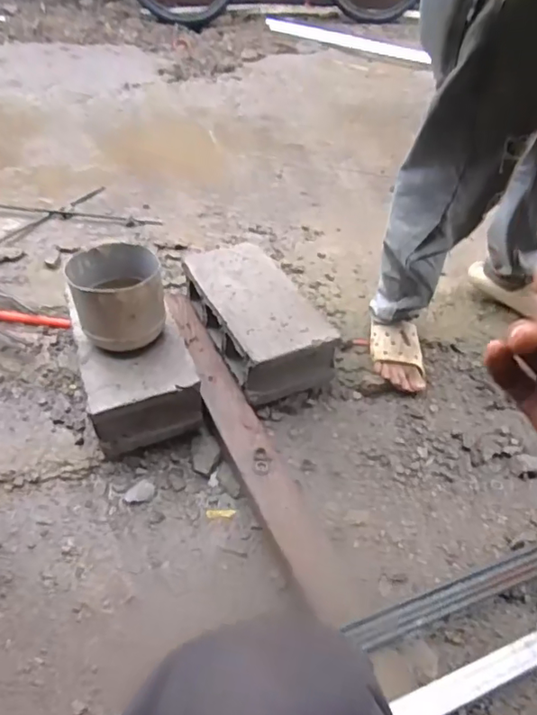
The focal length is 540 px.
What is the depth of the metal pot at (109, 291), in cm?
100.1
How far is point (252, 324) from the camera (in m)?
1.13
